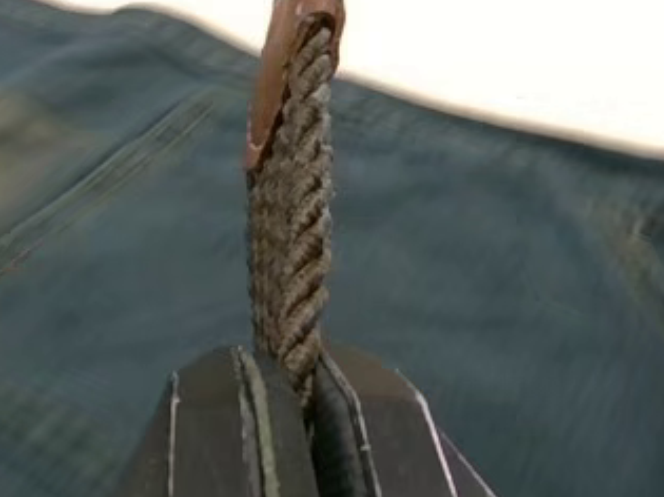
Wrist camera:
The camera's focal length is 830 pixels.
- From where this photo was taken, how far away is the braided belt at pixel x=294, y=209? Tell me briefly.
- Looks like 9.6 centimeters.
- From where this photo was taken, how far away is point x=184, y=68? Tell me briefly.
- Looks like 29.2 centimeters.
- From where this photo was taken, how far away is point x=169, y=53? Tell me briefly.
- Looks like 29.8 centimeters.
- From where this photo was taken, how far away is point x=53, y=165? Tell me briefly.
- Looks like 24.2 centimeters.
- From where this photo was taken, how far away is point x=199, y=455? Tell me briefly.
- Looks like 6.7 centimeters.
